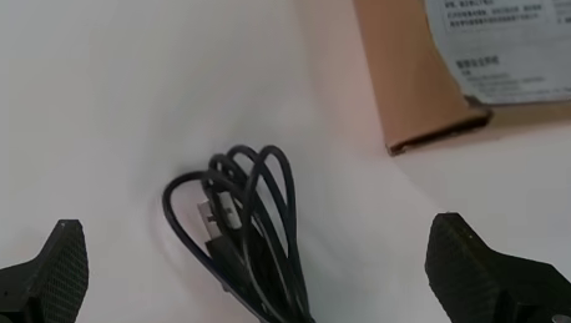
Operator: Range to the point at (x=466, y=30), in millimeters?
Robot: approximately 263 millimeters
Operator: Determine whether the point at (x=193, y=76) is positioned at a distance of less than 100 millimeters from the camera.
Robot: no
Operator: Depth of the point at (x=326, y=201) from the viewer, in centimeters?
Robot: approximately 21.7 centimeters
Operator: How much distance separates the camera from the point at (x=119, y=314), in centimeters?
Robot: approximately 17.6 centimeters
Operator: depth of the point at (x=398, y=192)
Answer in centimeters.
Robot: approximately 23.3 centimeters
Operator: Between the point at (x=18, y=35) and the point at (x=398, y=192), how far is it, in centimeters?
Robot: approximately 15.7 centimeters
